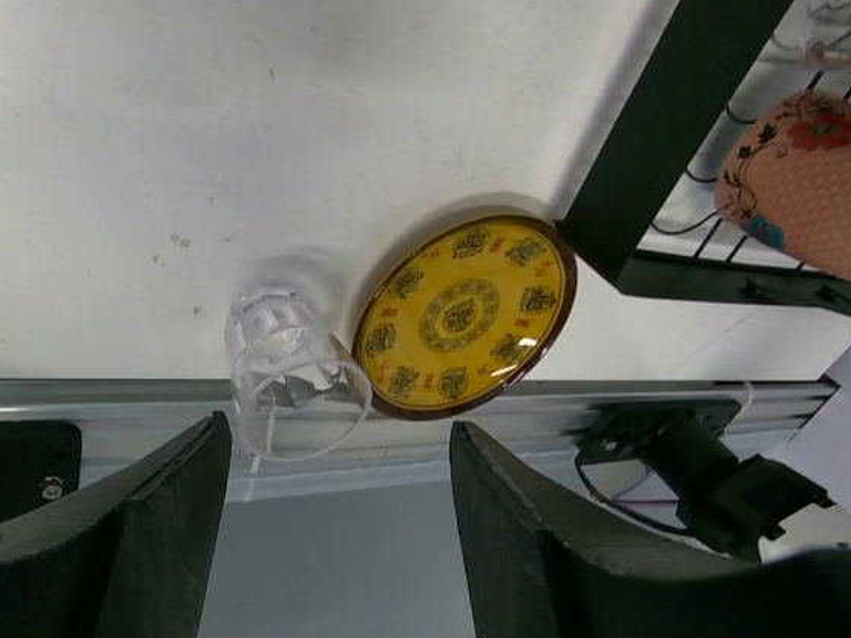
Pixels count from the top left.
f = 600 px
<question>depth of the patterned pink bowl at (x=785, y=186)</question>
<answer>about 31.5 centimetres</answer>
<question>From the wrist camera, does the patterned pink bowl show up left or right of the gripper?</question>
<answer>right</answer>
